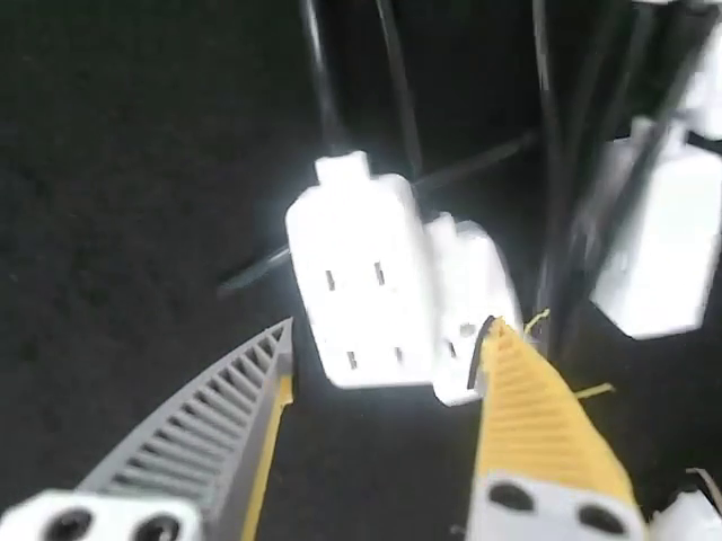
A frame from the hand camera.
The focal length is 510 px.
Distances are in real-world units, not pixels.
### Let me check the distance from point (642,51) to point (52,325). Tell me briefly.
I get 18.3cm.

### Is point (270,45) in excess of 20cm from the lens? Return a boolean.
false

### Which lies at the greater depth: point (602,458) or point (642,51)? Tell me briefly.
It's point (642,51).

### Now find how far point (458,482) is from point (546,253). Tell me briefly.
Just about 11.4cm.

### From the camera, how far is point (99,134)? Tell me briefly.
That's 13.6cm.

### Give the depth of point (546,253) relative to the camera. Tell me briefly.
Approximately 14.6cm.

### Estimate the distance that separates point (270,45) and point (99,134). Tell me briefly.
It's about 5.1cm.

